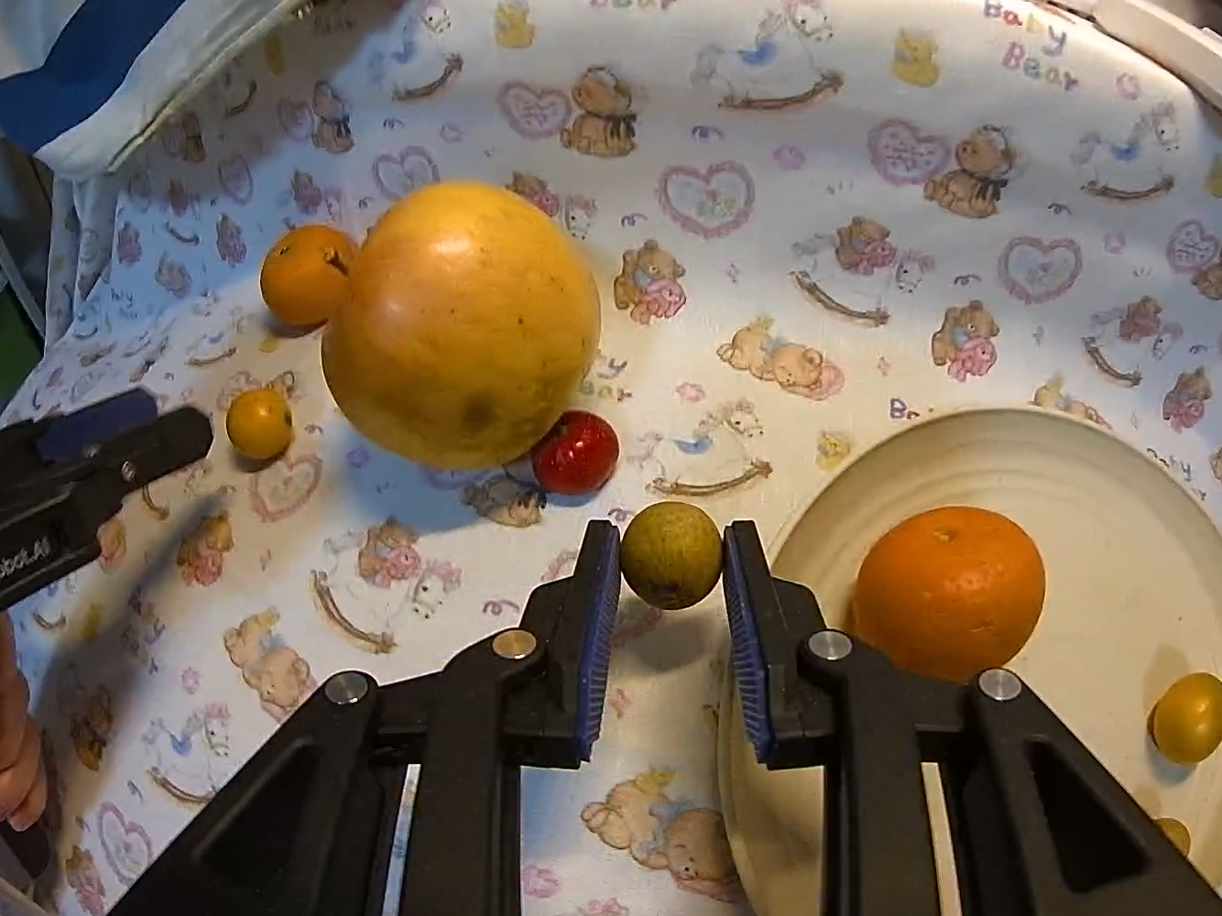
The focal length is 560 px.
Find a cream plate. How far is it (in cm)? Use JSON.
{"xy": [1116, 604], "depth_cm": 13.6}
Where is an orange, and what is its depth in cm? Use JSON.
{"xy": [953, 586], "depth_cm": 11.0}
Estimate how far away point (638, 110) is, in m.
0.177
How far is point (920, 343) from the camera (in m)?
0.213
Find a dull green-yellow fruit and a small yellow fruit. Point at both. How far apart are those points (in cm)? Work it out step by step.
Dull green-yellow fruit: at (672, 541), depth ≈ 11.3 cm
Small yellow fruit: at (260, 425), depth ≈ 17.1 cm
Difference in the image plane ≈ 15.6 cm
Depth difference = 17.1 − 11.3 = 5.8 cm
Straight-line distance = √(difference in the image plane² + depth difference²) = √(15.6² + 5.8²) = 16.6 cm
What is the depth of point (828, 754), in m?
0.062
